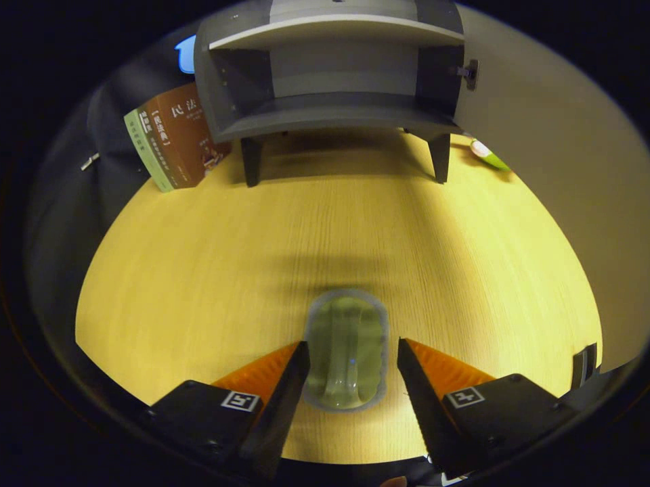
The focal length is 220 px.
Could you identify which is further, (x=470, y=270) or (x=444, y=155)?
(x=444, y=155)

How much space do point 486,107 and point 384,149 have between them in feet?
0.83

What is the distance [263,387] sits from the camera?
0.276 feet

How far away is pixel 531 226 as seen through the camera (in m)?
0.24

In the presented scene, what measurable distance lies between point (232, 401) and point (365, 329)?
0.486ft

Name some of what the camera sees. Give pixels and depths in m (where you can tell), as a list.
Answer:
- dark hinge (469, 73)
- grey cabinet (334, 101): 0.330 m
- shelf (337, 30)
- wooden table (198, 270): 0.265 m

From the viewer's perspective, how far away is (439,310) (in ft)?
0.65

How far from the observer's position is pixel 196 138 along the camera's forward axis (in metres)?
0.36

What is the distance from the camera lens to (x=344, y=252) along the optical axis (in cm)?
25.4

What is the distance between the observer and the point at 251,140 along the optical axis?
31.7 centimetres

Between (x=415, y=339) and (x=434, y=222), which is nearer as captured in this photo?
(x=415, y=339)

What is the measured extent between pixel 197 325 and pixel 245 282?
0.09m

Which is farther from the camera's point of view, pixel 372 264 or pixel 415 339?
pixel 372 264

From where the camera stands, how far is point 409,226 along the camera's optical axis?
0.27 metres

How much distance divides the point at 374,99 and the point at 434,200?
0.845ft

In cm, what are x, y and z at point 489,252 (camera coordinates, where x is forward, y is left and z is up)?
(22.7, -20.9, -1.1)

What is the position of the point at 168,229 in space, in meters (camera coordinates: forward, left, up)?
(0.330, 0.287, 0.032)

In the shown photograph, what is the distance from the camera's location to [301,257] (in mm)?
257
